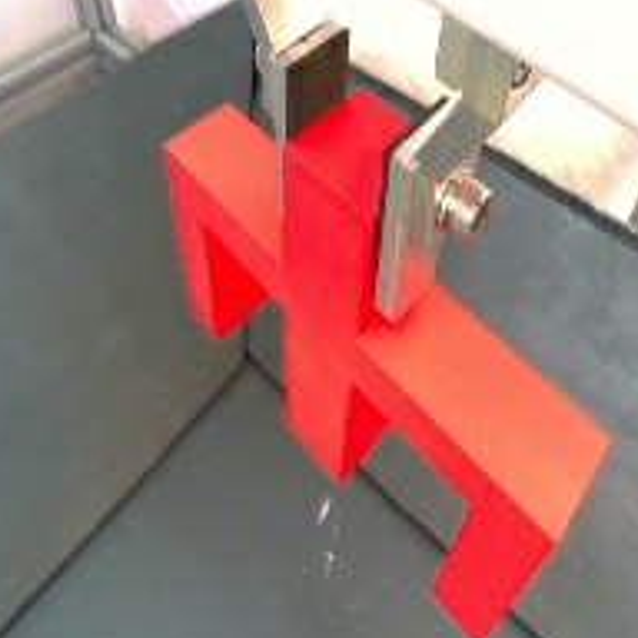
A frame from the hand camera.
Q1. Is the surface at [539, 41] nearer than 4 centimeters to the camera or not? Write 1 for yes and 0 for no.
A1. 0

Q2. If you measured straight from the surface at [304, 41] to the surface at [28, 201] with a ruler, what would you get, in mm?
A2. Just about 298 millimeters.

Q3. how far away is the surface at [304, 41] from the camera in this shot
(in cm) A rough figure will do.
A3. I'd say 14 centimeters.

